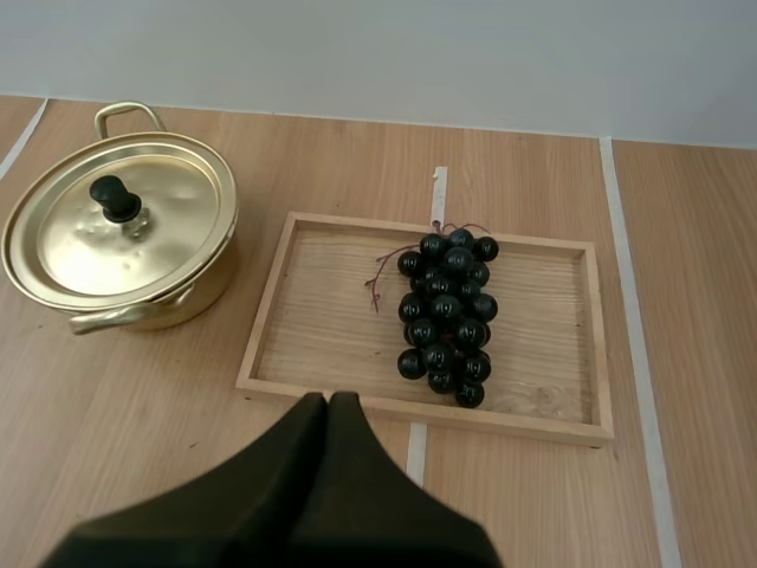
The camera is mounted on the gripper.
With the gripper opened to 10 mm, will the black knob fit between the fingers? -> nope
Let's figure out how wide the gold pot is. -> about 167 mm
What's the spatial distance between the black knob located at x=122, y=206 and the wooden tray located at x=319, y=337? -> about 172 mm
